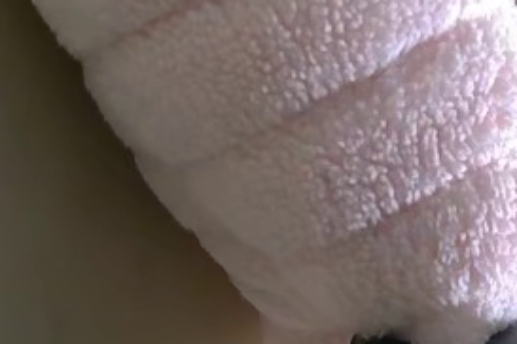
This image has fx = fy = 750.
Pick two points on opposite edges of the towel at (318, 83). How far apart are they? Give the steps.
Physical size ≈ 4.3 cm
Edge pixels: (137, 159), (511, 4)
Apparent size = √((511 - 137)² + (159 - 4)²) = 405 px
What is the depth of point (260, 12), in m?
0.066
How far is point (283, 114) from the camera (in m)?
0.070
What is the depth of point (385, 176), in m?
0.073
